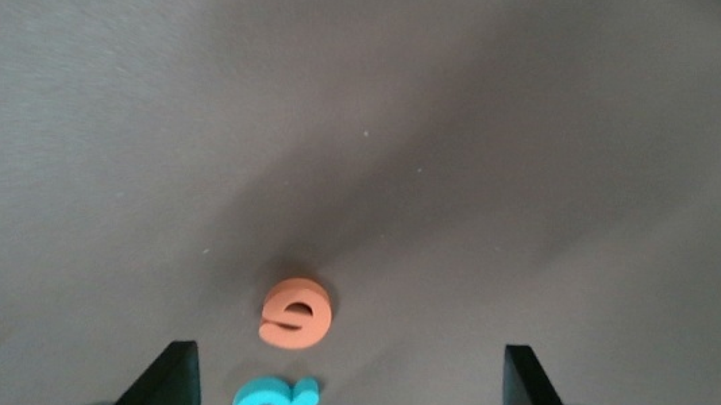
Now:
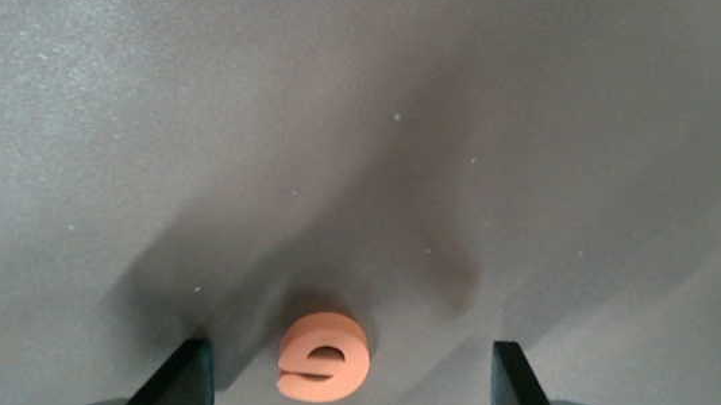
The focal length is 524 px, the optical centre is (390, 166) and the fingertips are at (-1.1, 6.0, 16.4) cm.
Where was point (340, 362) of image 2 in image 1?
[308, 317]
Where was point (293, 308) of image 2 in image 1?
[278, 270]
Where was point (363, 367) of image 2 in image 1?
[326, 324]
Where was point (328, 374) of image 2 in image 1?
[298, 326]
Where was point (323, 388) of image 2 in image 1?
[293, 337]
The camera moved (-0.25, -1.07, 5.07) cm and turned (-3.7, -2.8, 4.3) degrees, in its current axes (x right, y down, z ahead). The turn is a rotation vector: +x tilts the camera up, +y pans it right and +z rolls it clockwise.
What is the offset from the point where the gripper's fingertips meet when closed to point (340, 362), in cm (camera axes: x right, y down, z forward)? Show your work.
Match in image 1: (308, 317)
Lens distortion: small
With the camera's turn undone = (308, 317) rotated by (3.7, 2.8, -4.3) degrees = (345, 285)
Parallax in y = 285 − 362 = -77 px
Pixels from centre = 285 − 166 = 119 px
Depth = (focal length × move down − pixels from centre × move ahead) / parallax = (524 × (-1.07) − 119 × 5.07) / (-77) = (-560.68 − 603.33) / (-77) = -1164.01 / (-77) = 15.1 cm
Right of the camera = (x − centre x) × depth / focal length = (340 − 390) × 15.1 / 524 = -1.4 cm
Down from the camera = (y − centre y) × depth / focal length = (362 − 166) × 15.1 / 524 = 5.6 cm
From the fingertips = (right, down, depth) − fingertips = (-1.4, 5.6, 15.1) − (-1.1, 6.0, 16.4) = (-0.3, -0.4, -1.3) cm
Between the fingers? yes
